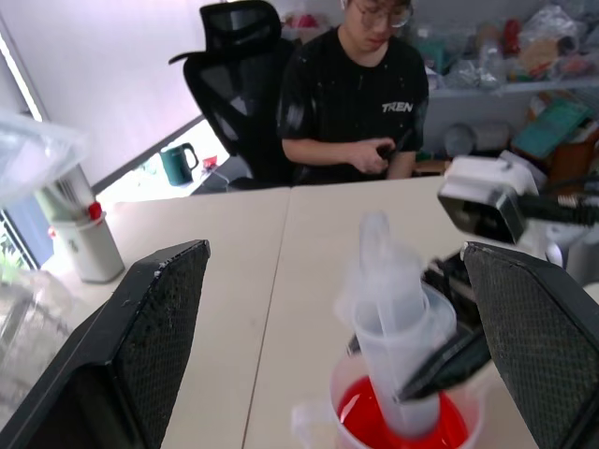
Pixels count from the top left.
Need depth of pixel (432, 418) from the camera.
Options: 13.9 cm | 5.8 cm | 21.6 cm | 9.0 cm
21.6 cm

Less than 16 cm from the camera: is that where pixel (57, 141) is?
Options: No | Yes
No

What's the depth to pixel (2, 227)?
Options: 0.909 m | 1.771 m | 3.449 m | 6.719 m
0.909 m

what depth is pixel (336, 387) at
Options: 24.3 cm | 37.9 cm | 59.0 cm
24.3 cm

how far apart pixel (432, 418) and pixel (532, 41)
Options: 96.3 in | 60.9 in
60.9 in

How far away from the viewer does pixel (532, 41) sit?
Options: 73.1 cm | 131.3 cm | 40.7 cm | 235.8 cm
131.3 cm

